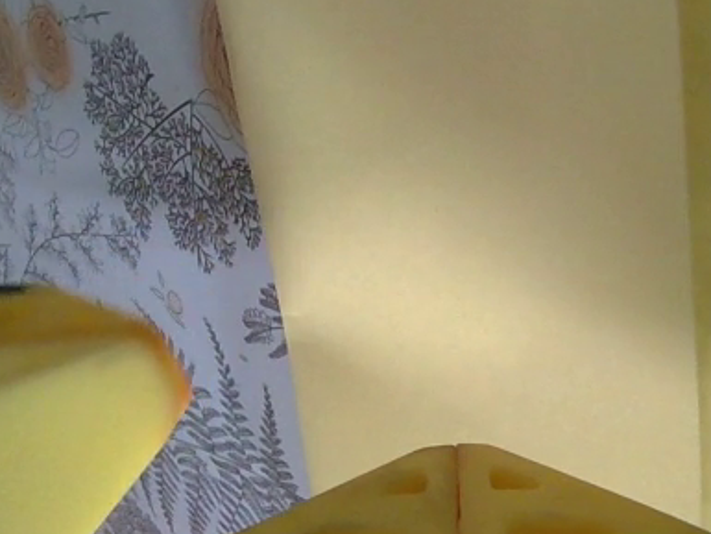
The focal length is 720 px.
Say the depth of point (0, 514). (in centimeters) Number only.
9.8

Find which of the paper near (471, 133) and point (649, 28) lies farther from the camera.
paper near (471, 133)

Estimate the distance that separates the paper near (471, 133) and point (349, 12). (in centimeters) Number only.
3.3

